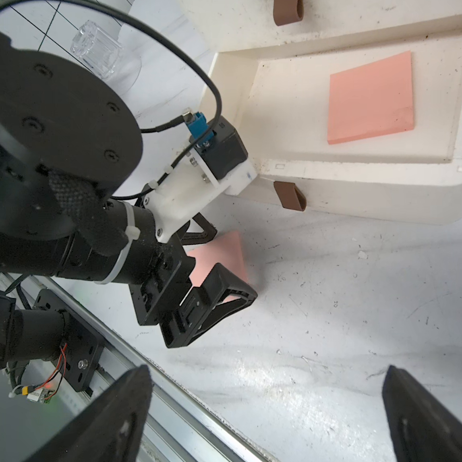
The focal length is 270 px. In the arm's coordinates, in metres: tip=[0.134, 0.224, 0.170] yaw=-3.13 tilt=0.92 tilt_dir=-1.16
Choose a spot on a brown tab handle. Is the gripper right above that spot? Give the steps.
Brown tab handle: pixel (283, 13)
Going straight down, the gripper lands at: (353, 357)
Offset right in the picture ~ -0.003 m
Offset up in the picture ~ 0.222 m
Picture right, in the arm's axes = (cos(yaw), sin(yaw)) = (cos(-3.13), sin(-3.13)) = (-1.000, -0.012)
Picture up, in the arm's axes = (-sin(yaw), cos(yaw)) = (0.012, -1.000)
Move = offset right * picture right + offset up * picture up = -0.003 * (-1.000, -0.012) + 0.222 * (0.012, -1.000) = (0.006, -0.222) m
Target = tip + move = (0.134, 0.224) + (0.006, -0.222) = (0.140, 0.002) m
Distance to move = sqrt(0.006**2 + (-0.222)**2) = 0.222 m
Lined up (within 0.02 m)? 0.222 >= 0.02, so no
